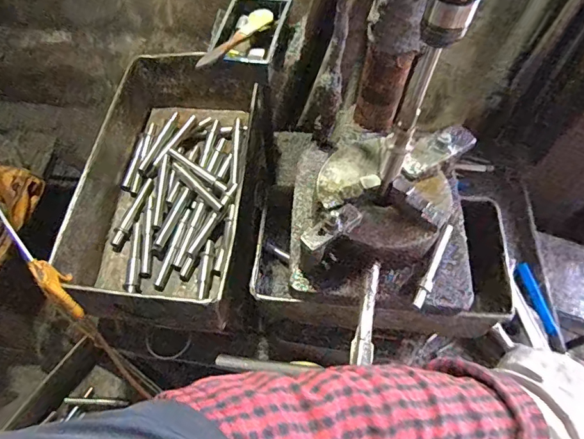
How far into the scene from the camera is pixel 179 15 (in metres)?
1.520

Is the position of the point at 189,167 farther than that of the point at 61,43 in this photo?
No

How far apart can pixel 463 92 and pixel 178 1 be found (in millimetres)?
1067

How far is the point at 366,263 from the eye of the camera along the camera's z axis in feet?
2.203

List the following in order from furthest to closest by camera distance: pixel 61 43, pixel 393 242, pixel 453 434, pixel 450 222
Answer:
1. pixel 61 43
2. pixel 450 222
3. pixel 393 242
4. pixel 453 434

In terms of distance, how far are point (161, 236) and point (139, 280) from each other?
0.102m

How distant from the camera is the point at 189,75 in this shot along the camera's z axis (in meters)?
1.086

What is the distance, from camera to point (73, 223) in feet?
2.604

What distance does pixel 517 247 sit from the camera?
1153 millimetres

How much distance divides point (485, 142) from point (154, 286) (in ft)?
3.735

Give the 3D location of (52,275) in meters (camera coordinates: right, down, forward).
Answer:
(-0.400, 0.094, 0.691)

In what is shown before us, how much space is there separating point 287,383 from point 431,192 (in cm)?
46.1

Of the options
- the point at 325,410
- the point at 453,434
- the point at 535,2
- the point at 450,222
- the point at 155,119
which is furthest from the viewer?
the point at 535,2

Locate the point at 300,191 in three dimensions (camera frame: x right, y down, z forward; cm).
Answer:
(1.0, -5.0, 78.9)

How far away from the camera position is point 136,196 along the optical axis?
3.268 feet

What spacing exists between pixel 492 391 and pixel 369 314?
0.222 meters

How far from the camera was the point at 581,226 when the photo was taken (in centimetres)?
146.0

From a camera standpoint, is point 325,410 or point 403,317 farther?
point 403,317

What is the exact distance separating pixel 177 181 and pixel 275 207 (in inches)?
9.20

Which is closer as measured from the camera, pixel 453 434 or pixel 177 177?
pixel 453 434

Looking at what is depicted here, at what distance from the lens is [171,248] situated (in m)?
0.918

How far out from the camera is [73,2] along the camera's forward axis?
59.67 inches

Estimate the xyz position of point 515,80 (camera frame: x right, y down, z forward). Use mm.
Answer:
(633, -404, 1355)
